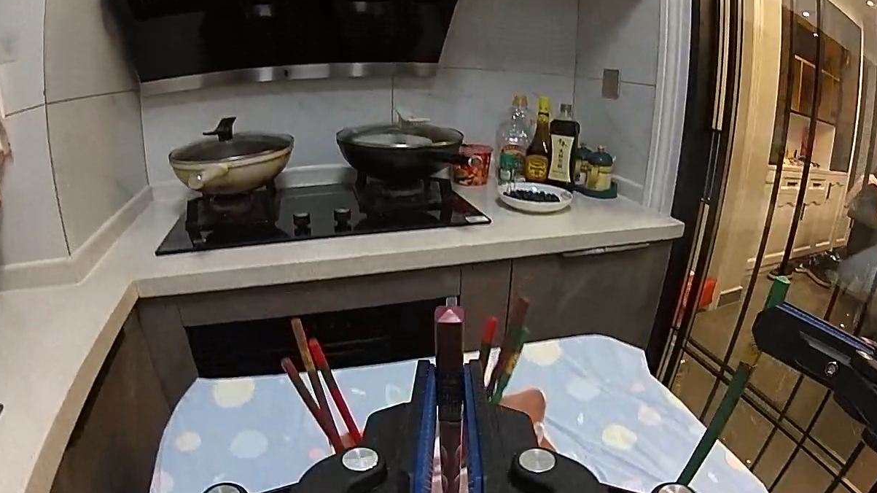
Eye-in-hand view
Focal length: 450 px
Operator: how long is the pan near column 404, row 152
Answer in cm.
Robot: 28.5 centimetres
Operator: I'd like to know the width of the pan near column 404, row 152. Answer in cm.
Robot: 15.4 centimetres
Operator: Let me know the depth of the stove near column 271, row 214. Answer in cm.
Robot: 101.6 centimetres
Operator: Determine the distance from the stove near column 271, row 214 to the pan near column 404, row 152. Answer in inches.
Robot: 13.9 inches
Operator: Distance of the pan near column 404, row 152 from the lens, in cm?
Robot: 100.4 centimetres
